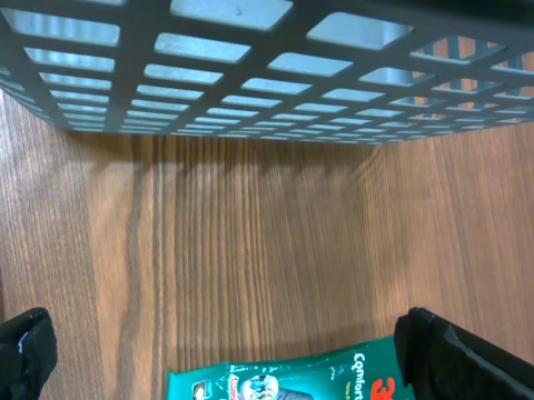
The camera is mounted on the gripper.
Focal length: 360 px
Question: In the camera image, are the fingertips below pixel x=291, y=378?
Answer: No.

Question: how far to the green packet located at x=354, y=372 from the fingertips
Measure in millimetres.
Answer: Distance is 306 millimetres.

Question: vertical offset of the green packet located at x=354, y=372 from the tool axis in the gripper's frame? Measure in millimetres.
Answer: Move 228 millimetres down.

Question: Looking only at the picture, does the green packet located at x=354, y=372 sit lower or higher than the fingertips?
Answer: In the picture, the green packet located at x=354, y=372 appears lower than the fingertips.

